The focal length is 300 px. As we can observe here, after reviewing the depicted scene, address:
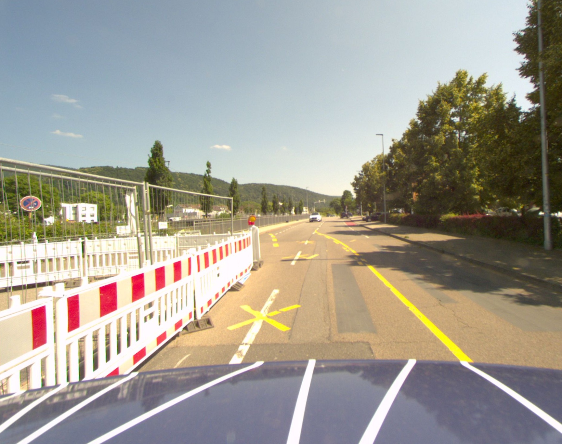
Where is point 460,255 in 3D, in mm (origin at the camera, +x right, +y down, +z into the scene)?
(6266, 1177, 9673)

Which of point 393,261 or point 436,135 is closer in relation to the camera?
point 393,261

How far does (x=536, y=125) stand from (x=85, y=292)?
13791 millimetres

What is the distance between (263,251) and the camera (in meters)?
13.8

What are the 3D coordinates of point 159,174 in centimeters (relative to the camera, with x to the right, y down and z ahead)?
(-694, -278, 1811)

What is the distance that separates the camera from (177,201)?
493 centimetres

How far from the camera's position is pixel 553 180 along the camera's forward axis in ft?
27.6

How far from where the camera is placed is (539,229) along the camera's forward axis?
9079 mm

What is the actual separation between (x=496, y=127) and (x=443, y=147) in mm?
9649

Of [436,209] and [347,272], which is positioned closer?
[347,272]

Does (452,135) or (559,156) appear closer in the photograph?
(559,156)

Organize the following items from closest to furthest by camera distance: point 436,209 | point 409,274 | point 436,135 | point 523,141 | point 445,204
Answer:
point 409,274 → point 523,141 → point 445,204 → point 436,135 → point 436,209

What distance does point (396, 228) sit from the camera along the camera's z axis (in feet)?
75.2

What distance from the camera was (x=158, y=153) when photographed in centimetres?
1833

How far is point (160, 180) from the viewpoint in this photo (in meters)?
18.2

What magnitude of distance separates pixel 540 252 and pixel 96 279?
13.3m

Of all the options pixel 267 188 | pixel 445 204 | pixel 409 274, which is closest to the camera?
pixel 409 274

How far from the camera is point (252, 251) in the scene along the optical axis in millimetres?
9154

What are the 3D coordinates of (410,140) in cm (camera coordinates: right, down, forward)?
(991, -616, 2127)

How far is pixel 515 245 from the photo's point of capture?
10.4m

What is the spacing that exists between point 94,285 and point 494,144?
46.9ft

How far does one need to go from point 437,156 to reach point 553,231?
13.0 m

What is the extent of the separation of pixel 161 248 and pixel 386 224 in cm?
2647
